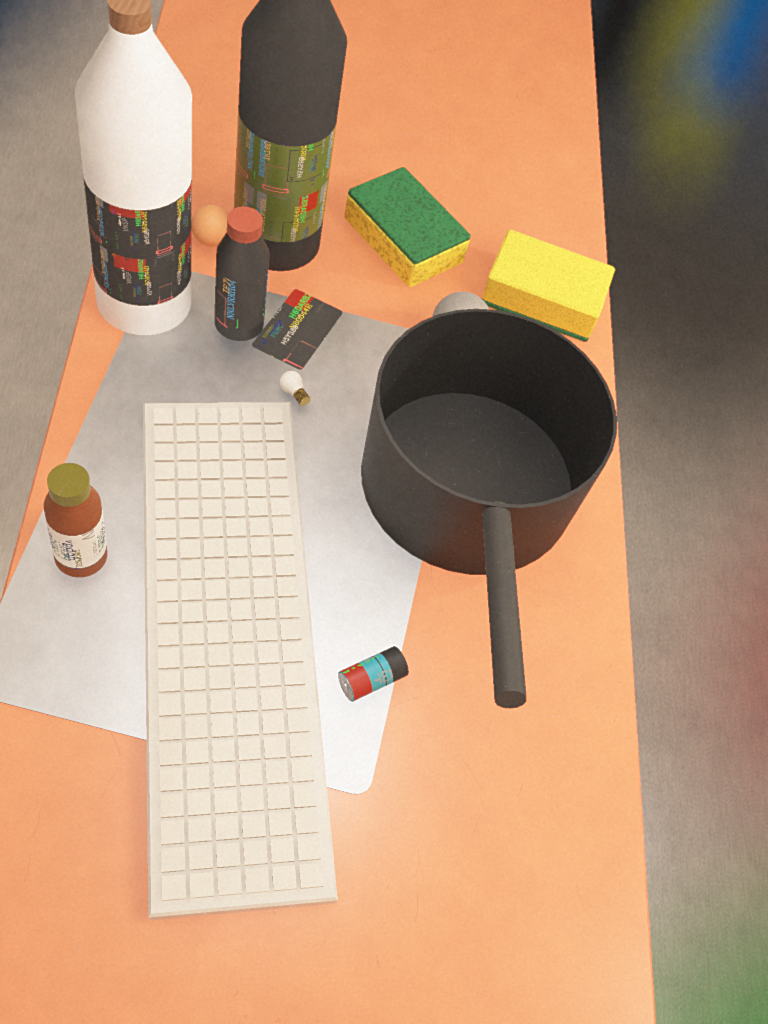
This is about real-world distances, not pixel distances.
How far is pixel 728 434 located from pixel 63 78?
147.8 centimetres

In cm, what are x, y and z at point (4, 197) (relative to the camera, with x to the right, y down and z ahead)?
(-69.8, -57.8, 205.5)

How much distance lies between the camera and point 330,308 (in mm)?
1083

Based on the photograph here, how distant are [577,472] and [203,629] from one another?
14.13 inches

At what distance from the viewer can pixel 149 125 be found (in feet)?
2.75

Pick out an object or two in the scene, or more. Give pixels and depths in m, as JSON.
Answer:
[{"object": "bottle", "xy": [75, 521], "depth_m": 0.828}]

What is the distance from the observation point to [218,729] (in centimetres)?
83.1

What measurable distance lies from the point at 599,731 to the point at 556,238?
0.55 m

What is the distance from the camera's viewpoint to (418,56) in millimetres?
1309

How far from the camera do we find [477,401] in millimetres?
1046

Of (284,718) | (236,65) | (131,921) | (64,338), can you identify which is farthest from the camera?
(64,338)

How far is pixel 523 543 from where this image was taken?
914 mm

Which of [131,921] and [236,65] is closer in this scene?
[131,921]

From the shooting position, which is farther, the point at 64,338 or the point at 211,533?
the point at 64,338

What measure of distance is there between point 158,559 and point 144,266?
0.26 metres

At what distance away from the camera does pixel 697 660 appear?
1.76m

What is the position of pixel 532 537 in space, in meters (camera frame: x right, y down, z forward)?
(0.121, 0.021, 0.910)

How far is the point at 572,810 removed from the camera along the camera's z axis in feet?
2.81
